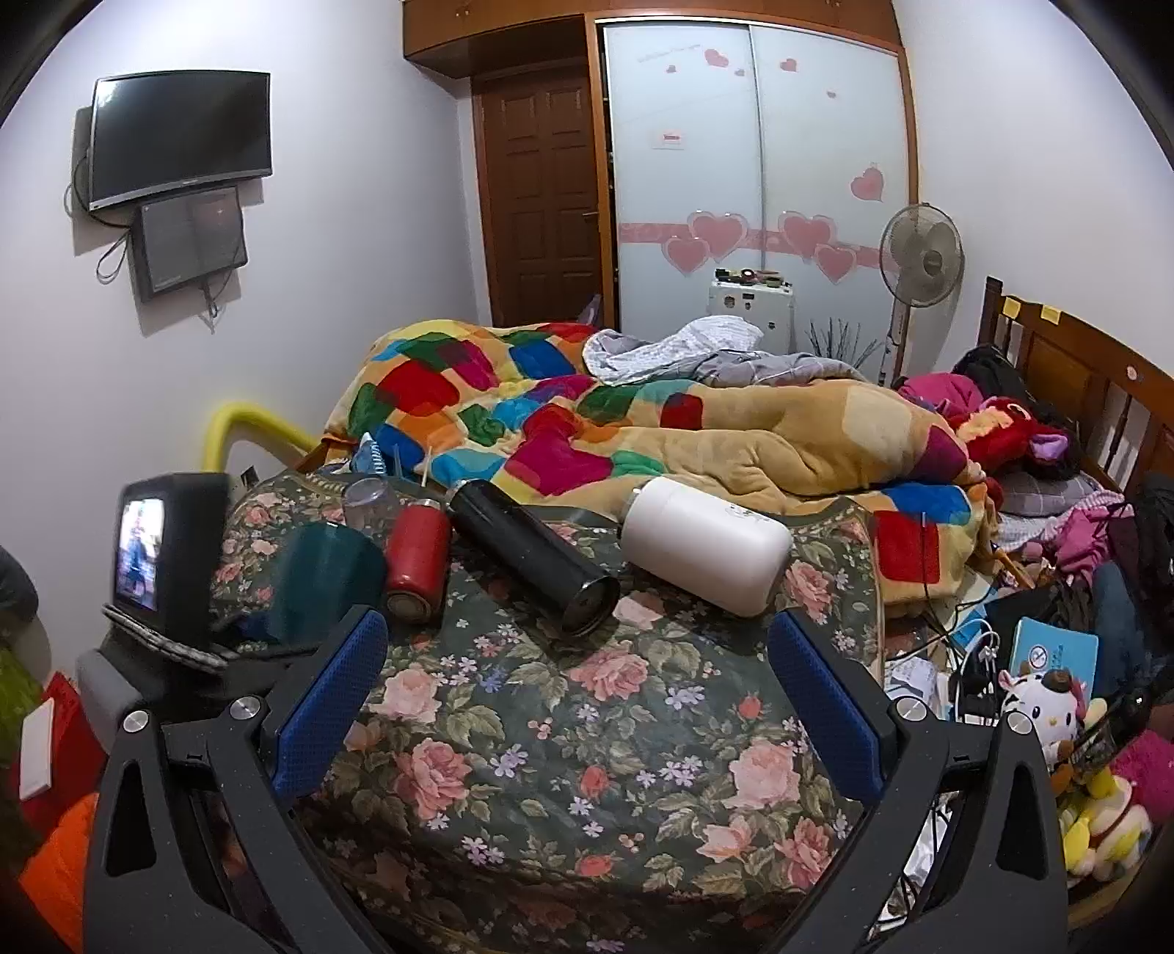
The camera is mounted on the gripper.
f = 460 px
**Question:** The green cup located at <316, 580> is where the black flask located at <533, 555> has to end up. Which way does it move, left or right?
**Answer:** left

**Question:** which way does the white flask located at <705, 544> need to move to get to the red bottle located at <419, 558>? left or right?
**Answer:** left

**Question:** If the red bottle located at <419, 558> stays put, does the green cup located at <316, 580> need a nudge closer to the camera or farther from the camera to meet it?
**Answer:** farther

**Question:** Is the white flask located at <705, 544> under 180 mm wide? Reply YES or NO.
**Answer:** YES

**Question:** I'm curious, is the black flask located at <533, 555> wider than 100 mm? Reply YES or NO.
**Answer:** NO

**Question:** Against the black flask located at <533, 555>, is the green cup located at <316, 580> nearer to or farther from the camera? Reply closer or farther.
**Answer:** closer

**Question:** Does the green cup located at <316, 580> have to move farther from or closer to the camera to get to the white flask located at <705, 544>?
**Answer:** farther

